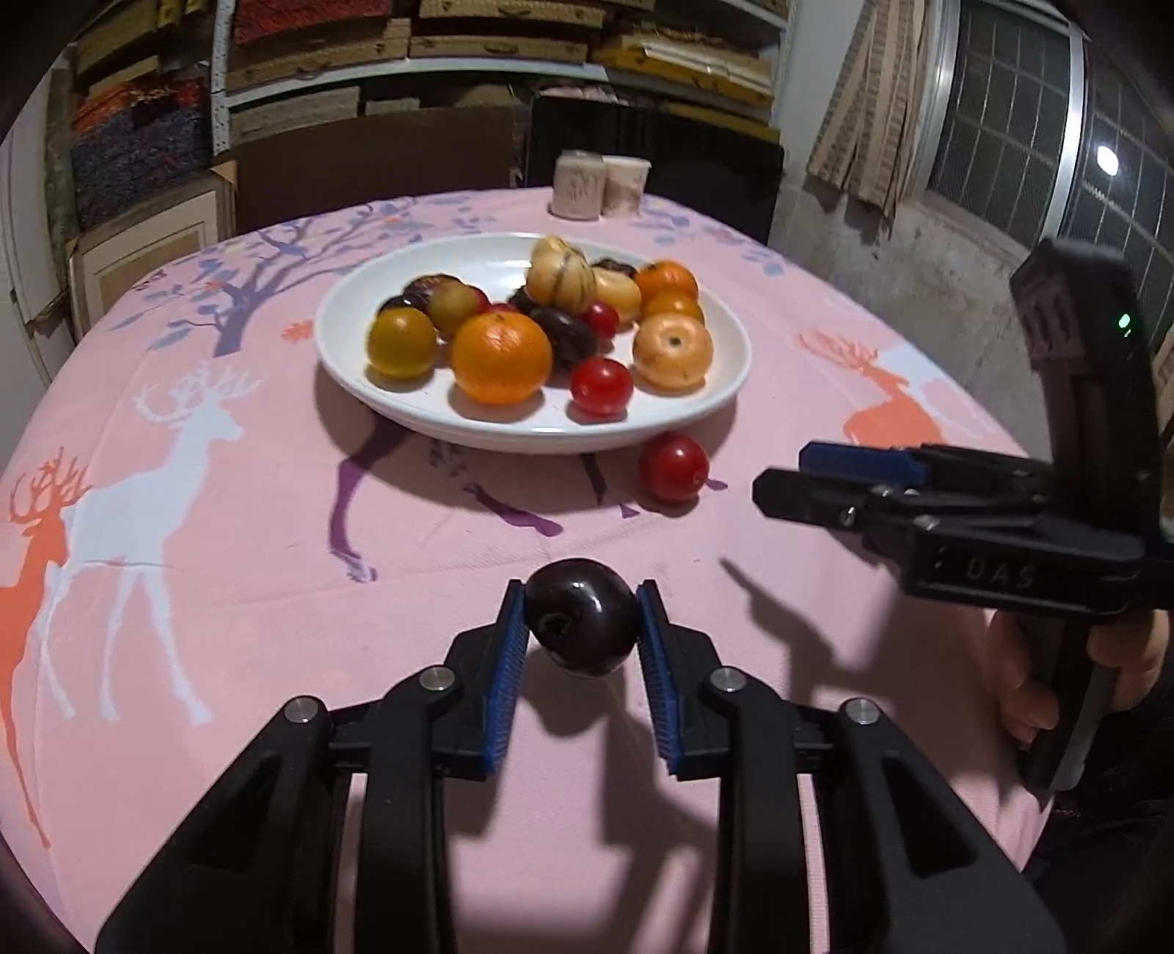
1. Depth of the white plate at pixel [495, 263] from the viewer? Reply in plain English.
32.3 cm, roughly.
2. I'd like to know the width of the dark purple fruit at pixel [580, 607]. Reply in plain English.
Something like 2.6 cm.
